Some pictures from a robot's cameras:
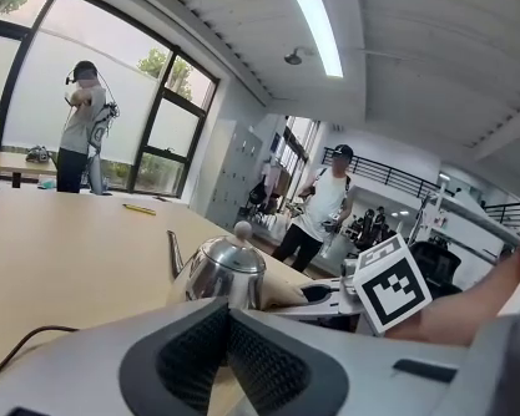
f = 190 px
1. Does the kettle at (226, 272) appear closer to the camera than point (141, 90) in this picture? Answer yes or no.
Yes
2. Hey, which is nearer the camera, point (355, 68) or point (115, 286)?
point (115, 286)
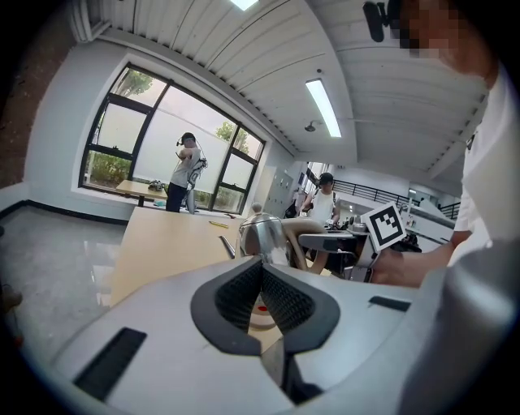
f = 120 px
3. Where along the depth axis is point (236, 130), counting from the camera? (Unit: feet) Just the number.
8.3
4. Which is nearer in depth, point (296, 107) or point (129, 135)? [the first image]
point (129, 135)
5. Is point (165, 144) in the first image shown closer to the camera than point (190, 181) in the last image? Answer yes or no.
No
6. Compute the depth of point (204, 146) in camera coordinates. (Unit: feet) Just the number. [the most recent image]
7.4
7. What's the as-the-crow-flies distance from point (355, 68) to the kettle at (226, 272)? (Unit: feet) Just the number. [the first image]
8.9
